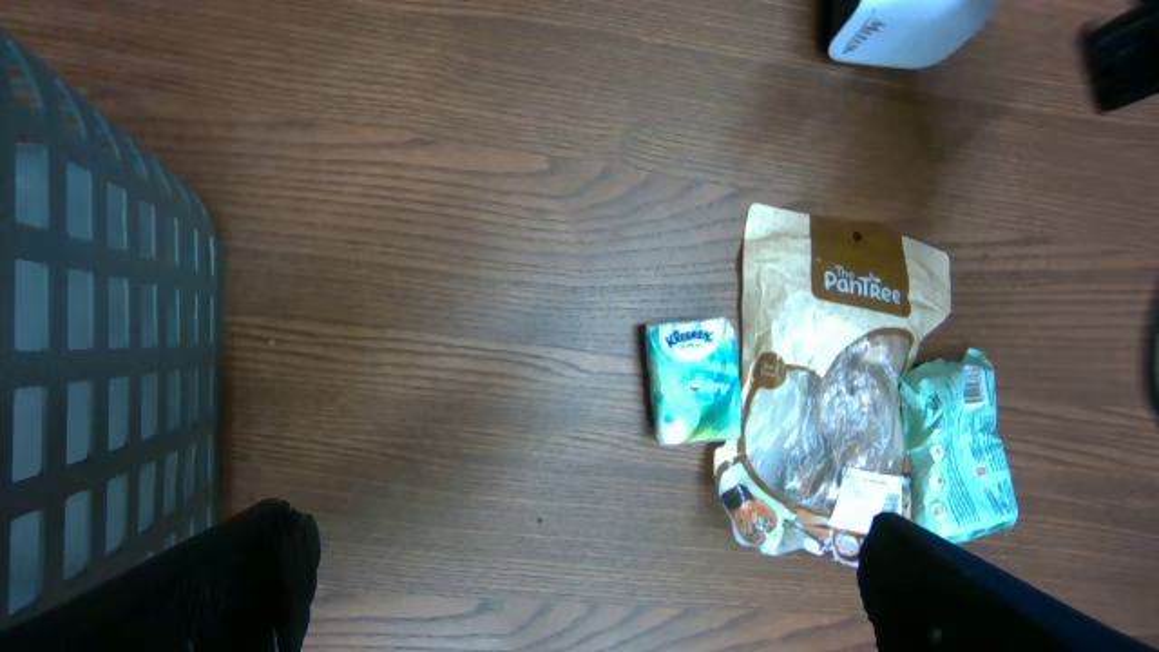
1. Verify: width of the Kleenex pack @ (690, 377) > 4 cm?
yes
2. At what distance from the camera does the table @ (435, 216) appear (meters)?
It's roughly 0.37 m from the lens.
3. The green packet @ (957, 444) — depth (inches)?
I'd estimate 15 in.
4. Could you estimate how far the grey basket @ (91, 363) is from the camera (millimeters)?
About 191 mm from the camera.
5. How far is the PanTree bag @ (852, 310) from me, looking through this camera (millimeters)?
I'd estimate 376 mm.
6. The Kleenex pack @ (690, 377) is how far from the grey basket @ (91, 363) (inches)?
About 11 in.
